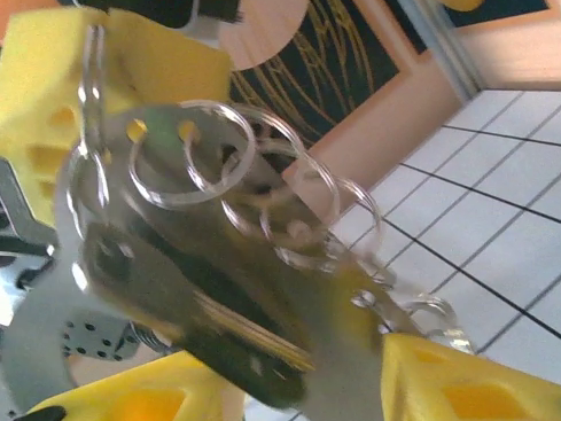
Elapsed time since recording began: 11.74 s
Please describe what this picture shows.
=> The picture shows a blurry close-up of shiny metal rings and a dark, elongated object in front of a flat grey piece, with yellow gripper parts around them and a white surface with dark grid lines in the background.
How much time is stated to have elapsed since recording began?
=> 11.74 s
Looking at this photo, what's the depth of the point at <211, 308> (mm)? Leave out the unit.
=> 74
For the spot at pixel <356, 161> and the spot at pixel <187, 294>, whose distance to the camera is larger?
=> spot at pixel <356, 161>
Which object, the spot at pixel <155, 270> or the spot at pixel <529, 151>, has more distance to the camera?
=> spot at pixel <529, 151>
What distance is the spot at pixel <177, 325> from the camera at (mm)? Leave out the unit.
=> 72
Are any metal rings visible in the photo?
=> Yes, several are visible.
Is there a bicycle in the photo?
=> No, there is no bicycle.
